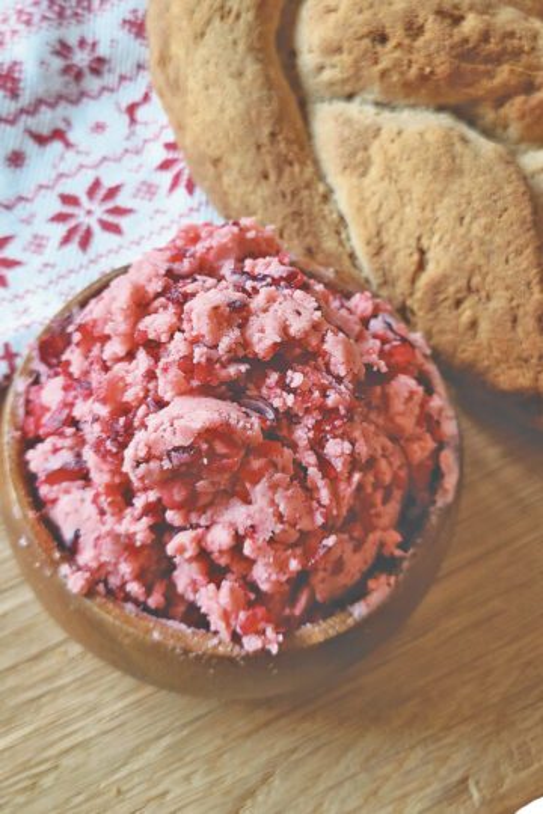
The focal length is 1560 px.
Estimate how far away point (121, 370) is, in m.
0.36
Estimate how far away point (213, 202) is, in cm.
45.7
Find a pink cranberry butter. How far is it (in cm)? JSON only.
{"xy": [233, 437], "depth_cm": 35.2}
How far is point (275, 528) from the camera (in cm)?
35.1
